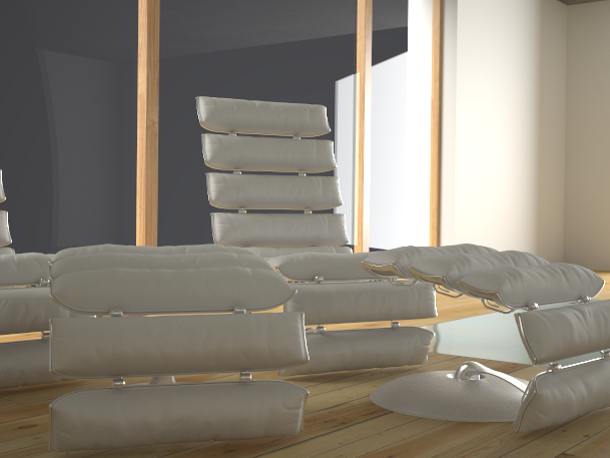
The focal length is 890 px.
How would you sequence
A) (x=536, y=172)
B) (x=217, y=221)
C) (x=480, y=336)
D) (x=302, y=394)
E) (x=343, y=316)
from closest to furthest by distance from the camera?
(x=302, y=394)
(x=343, y=316)
(x=217, y=221)
(x=480, y=336)
(x=536, y=172)

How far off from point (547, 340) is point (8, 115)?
263cm

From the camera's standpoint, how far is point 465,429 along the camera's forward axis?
7.19 ft

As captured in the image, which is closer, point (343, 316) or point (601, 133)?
point (343, 316)

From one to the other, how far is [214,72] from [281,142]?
4.69 ft

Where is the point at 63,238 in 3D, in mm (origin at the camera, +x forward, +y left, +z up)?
(4043, 1090, -40)

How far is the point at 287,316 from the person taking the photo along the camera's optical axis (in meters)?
2.04

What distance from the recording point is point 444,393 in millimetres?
2384

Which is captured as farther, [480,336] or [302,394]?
[480,336]

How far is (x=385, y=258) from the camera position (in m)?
2.40

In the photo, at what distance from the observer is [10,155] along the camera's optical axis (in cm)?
382

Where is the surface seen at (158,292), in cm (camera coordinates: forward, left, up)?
(204, 33, -14)

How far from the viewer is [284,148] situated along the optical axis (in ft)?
11.4

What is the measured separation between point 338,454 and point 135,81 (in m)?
2.82

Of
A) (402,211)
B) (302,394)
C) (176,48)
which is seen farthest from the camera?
(402,211)

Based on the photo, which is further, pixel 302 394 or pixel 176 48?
pixel 176 48

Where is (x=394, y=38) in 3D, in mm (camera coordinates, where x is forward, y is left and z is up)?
(6152, -621, 1325)

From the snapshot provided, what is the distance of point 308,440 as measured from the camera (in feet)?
6.82

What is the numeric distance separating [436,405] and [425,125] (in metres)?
4.38

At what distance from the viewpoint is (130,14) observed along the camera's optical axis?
4.31 m

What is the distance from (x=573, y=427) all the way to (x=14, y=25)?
2.84 metres

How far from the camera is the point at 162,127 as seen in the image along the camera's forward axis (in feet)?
14.7

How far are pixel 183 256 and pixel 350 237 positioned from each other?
11.8 feet
